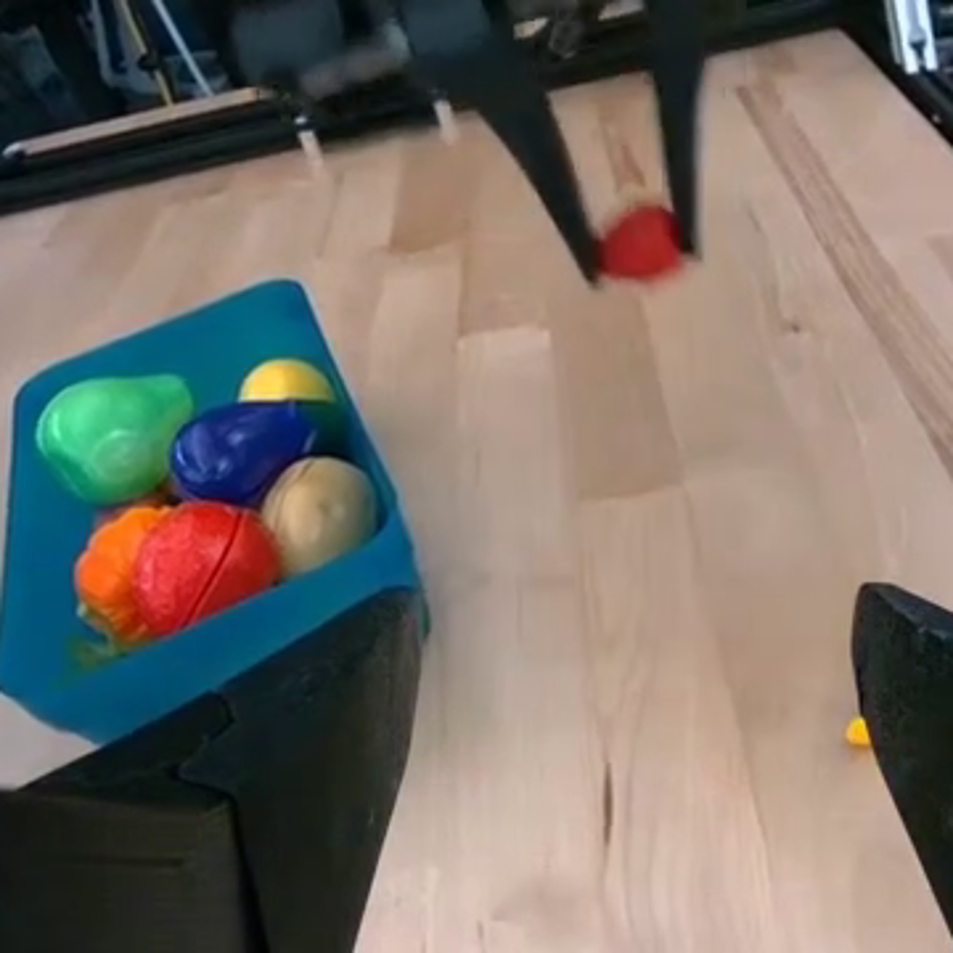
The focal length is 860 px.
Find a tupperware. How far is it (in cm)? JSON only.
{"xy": [218, 636], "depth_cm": 24.3}
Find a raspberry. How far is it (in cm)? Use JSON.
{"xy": [639, 244], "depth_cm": 23.8}
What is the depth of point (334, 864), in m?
0.077
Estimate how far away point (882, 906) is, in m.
0.211
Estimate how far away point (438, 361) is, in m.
0.421
